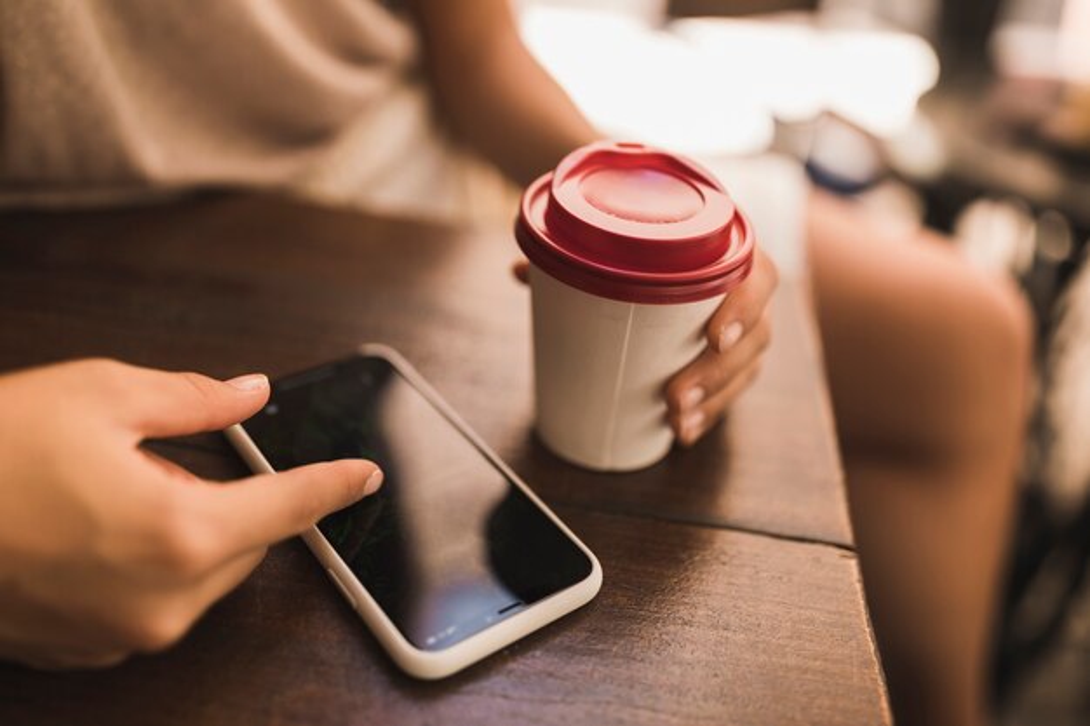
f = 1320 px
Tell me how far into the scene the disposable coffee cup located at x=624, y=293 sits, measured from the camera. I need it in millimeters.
about 477 mm
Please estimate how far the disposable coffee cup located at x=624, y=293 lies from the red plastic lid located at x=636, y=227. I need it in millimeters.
about 26 mm
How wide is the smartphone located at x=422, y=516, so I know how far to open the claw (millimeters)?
about 77 mm
